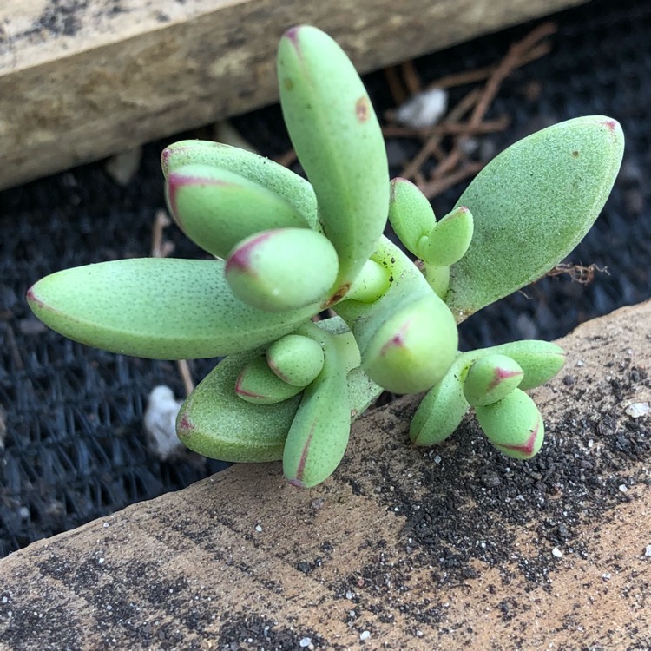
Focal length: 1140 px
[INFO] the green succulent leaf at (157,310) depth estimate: 114 mm
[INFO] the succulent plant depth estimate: 114 mm
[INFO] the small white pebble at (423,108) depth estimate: 195 mm
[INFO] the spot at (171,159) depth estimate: 122 mm
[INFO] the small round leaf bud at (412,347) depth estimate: 103 mm
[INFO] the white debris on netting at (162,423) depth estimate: 159 mm
